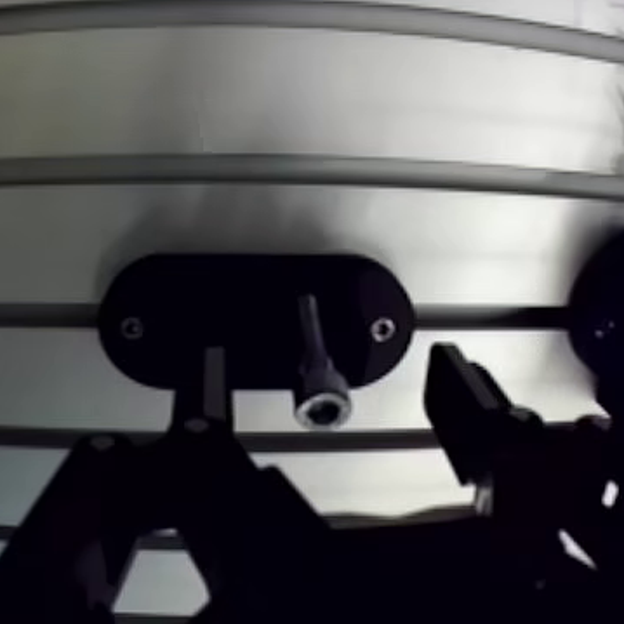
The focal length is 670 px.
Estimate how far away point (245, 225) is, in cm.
21.4
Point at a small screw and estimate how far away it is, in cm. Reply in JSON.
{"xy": [383, 327], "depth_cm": 21.5}
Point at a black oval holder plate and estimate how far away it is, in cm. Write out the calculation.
Pixel: (188, 303)
Opposite edges: (98, 321), (414, 321)
Span in pixels = 414 − 98 = 316 px
Real span ≈ 10.3 cm
Depth = focal length × real span / span in pixels = 670 × 10.3 / 316 = 21.8 cm
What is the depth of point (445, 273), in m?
0.219
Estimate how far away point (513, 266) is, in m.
0.218
